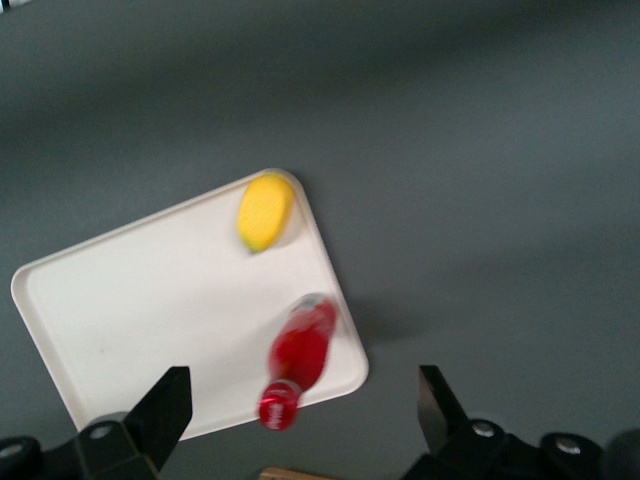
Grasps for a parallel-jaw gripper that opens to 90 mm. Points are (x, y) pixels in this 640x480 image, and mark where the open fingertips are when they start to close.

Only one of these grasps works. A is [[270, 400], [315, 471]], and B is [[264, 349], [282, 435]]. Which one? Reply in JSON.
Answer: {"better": "B", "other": "finger_hits_object"}

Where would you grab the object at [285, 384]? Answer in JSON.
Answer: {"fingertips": [[257, 368], [318, 390]]}

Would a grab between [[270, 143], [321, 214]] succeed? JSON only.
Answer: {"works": false, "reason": "slips"}

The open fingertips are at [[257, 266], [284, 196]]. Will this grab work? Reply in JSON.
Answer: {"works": false, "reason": "finger_hits_object"}

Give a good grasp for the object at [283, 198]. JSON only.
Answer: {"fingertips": [[237, 202], [298, 222]]}

